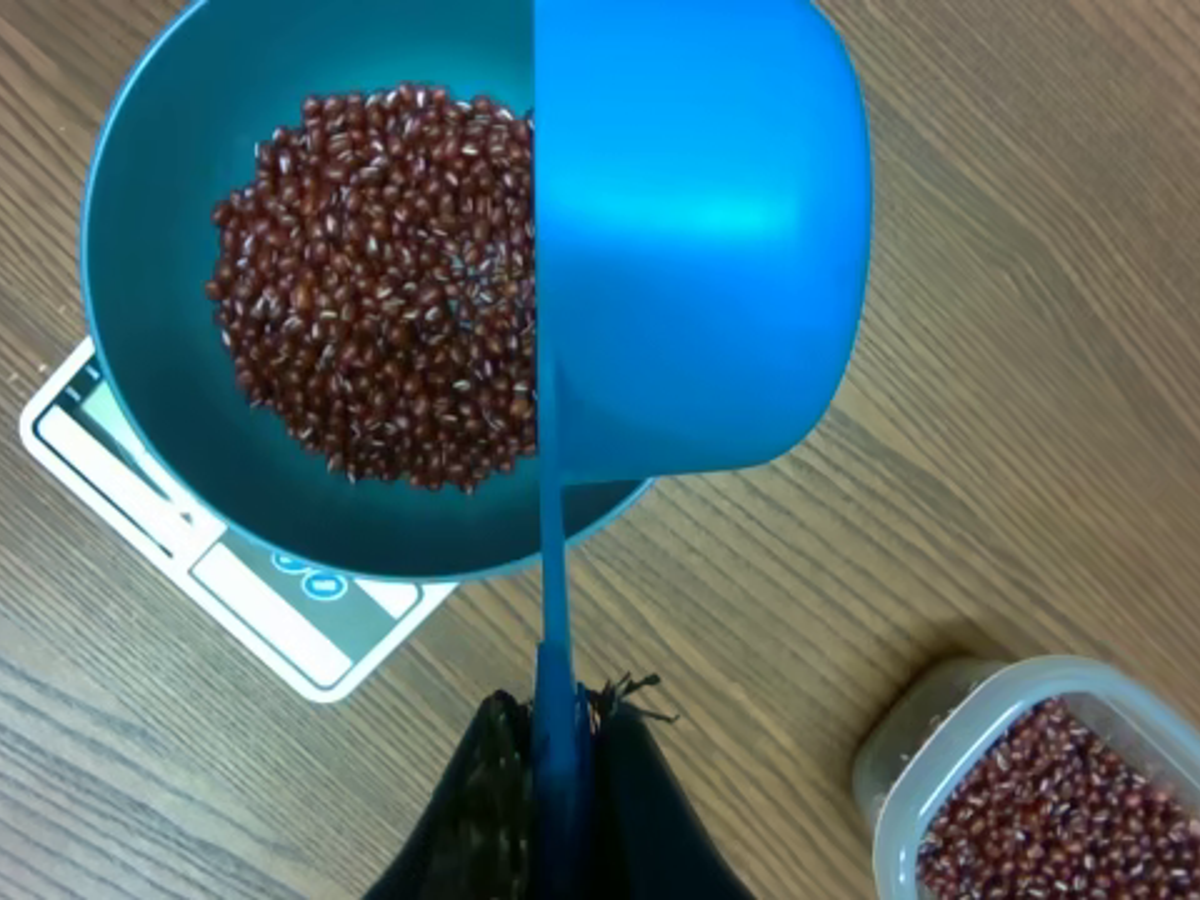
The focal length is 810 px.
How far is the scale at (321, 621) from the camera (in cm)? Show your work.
True size ≈ 15.4 cm
Edge pixels: (27, 404), (392, 649)
Size in the image = √((392 - 27)² + (649 - 404)²) = 440 px
Depth = focal length · true size / size in the image = 810 · 15.4 / 440 = 28.4 cm
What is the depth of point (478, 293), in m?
0.257
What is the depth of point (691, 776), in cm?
32.8
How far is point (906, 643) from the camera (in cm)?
33.5
